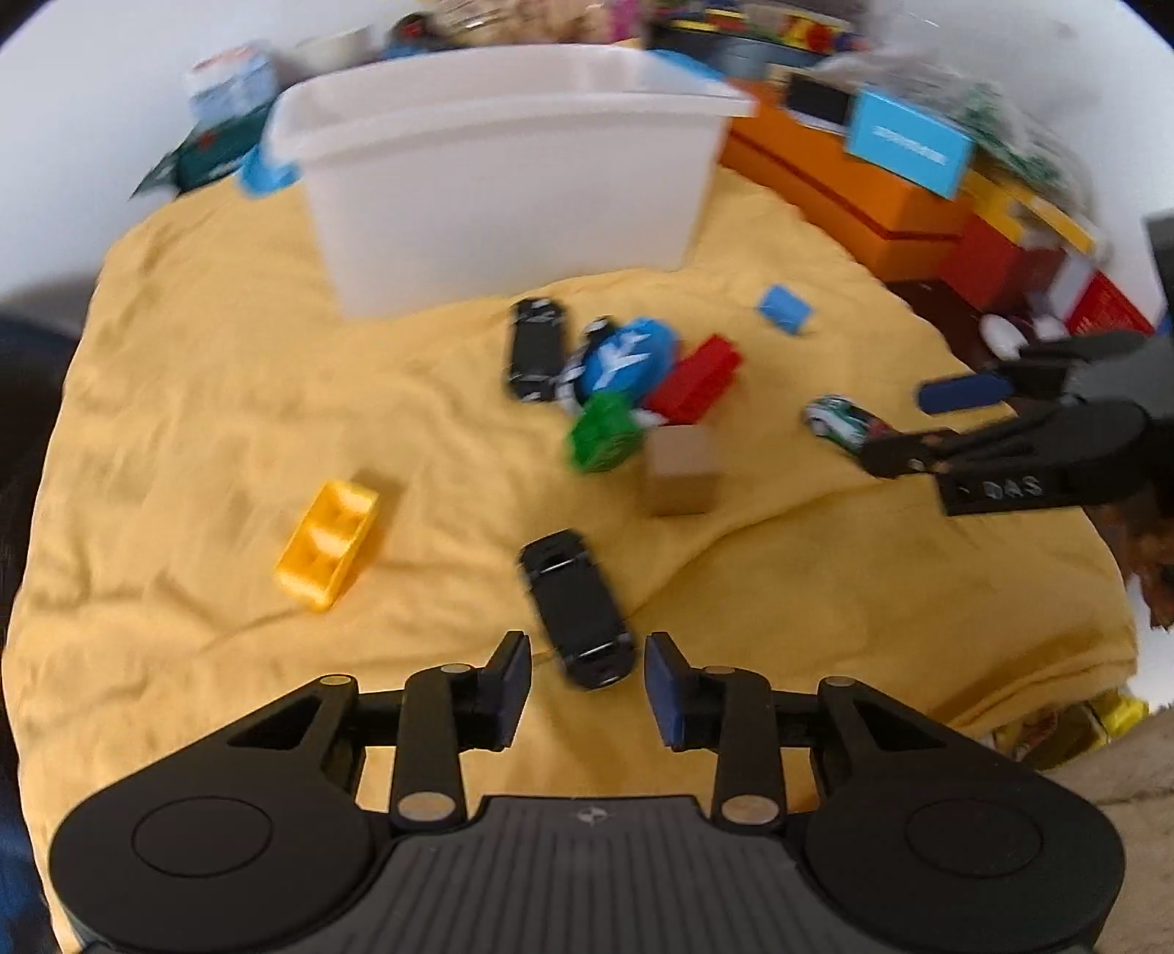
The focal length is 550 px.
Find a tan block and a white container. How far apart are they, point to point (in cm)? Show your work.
Tan block: pixel (682, 472), depth: about 22.4 cm
White container: pixel (491, 170), depth: about 23.8 cm
Difference in the image plane: about 18.3 cm
Depth difference = 23.8 - 22.4 = 1.4 cm
Distance = sqrt(difference in the image plane^2 + depth difference^2) = sqrt(18.3^2 + 1.4^2) = 18.4 cm
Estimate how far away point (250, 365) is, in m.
0.269
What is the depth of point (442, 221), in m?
0.255
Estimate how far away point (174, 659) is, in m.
0.179
